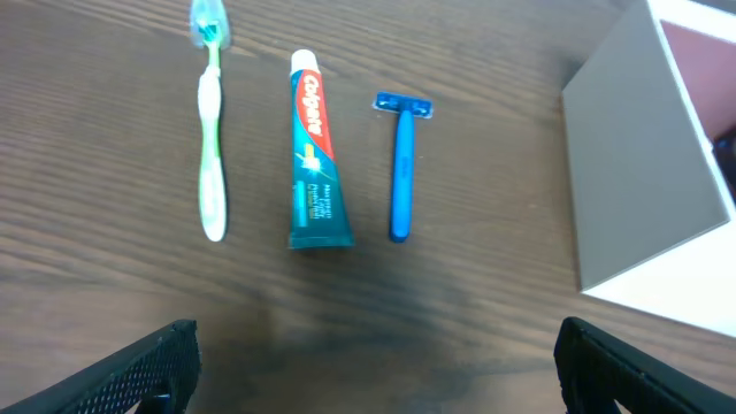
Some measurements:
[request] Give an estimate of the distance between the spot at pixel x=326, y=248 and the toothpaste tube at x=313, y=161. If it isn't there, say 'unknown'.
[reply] 52 mm
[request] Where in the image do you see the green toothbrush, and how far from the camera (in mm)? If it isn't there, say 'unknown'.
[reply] x=212, y=137, 224 mm
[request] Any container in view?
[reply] yes
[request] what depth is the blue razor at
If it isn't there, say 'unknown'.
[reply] 231 mm
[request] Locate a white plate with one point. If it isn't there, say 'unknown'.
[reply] unknown
